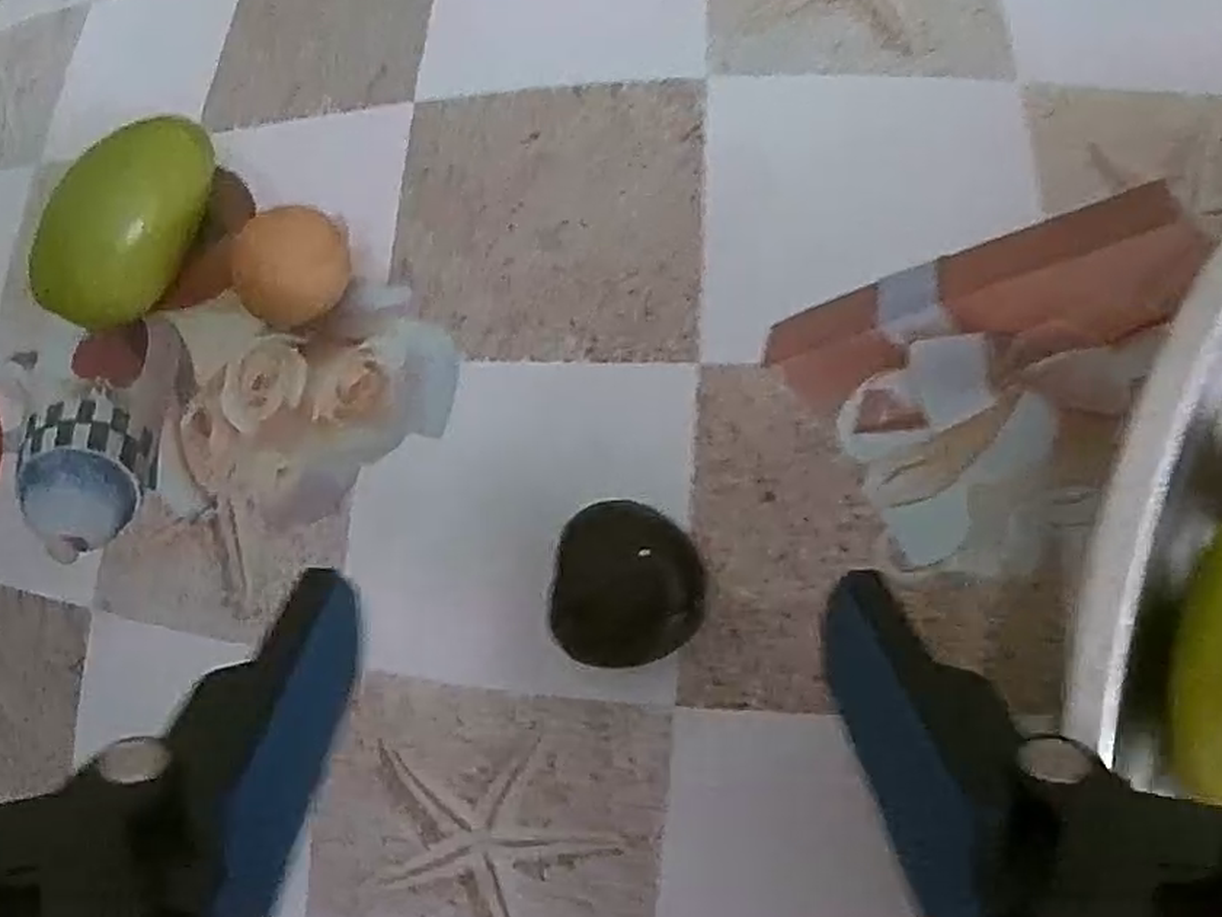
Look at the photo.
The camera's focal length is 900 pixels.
Question: Is the gripper opening of 10 mm wide enough to fit around the dark round fruit located at 632,587?
Answer: No.

Question: From the camera's view, compared with the dark round fruit located at 632,587, is the green mango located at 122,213 right or left?
Answer: Left.

Question: Judging by the image, which way, down or up, should the dark round fruit located at 632,587 go to reach the green mango?
Answer: Up.

